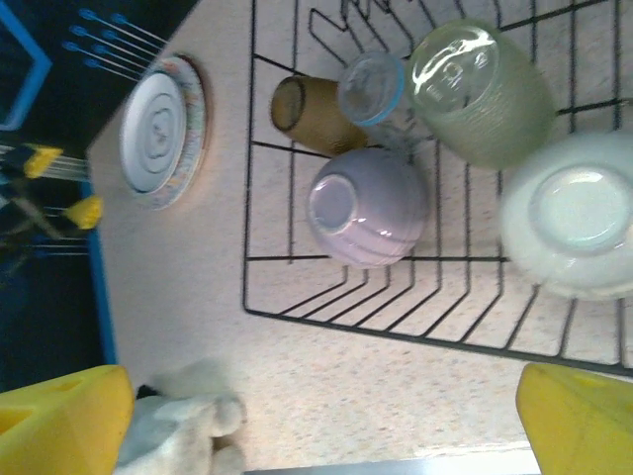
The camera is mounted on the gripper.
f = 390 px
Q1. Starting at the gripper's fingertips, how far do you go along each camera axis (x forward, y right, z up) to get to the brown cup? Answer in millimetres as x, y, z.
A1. 247, -11, 146

